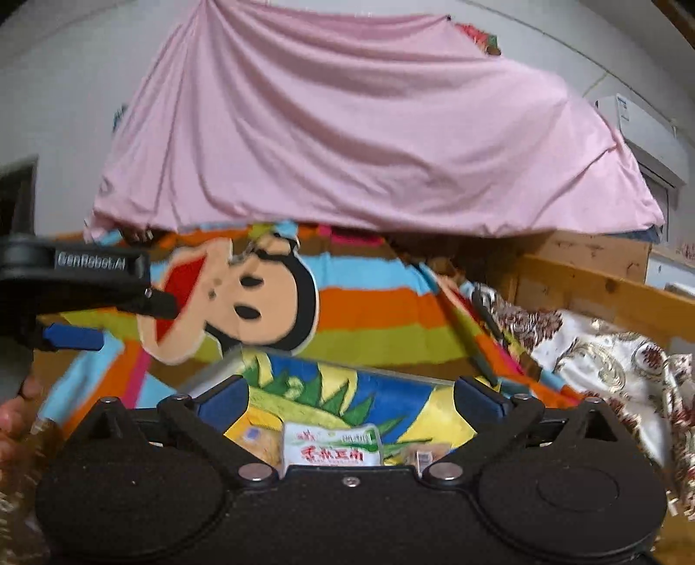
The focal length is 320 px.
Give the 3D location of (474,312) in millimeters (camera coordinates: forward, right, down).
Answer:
(556, 221, 24)

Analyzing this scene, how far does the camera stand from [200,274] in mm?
538

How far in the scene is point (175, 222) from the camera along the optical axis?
736 millimetres

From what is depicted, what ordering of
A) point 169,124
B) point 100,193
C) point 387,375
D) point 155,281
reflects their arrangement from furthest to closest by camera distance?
point 169,124 → point 100,193 → point 155,281 → point 387,375

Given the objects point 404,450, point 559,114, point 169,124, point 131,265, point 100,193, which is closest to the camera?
point 131,265

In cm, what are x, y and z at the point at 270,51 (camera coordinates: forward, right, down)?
(71.3, -23.2, -71.2)

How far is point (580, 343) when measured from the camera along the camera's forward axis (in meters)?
0.381

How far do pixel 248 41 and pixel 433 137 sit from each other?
2.159ft

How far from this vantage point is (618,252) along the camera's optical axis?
0.434m

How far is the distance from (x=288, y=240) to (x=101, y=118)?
41.33 inches

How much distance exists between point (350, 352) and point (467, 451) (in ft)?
1.404

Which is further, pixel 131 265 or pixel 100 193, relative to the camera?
pixel 100 193

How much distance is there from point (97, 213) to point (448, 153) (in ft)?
2.836

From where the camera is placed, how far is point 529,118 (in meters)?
0.597

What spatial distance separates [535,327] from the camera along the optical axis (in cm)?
49.4

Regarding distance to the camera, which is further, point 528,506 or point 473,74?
point 473,74

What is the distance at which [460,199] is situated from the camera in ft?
2.194

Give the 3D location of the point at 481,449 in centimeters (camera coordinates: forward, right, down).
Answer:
(6.3, 2.9, 3.3)

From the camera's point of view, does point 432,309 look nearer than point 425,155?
Yes

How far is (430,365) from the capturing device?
1.532 feet

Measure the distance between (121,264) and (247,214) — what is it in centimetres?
61.8

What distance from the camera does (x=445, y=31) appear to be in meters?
0.870

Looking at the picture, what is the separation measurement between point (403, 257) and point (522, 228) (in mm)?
281
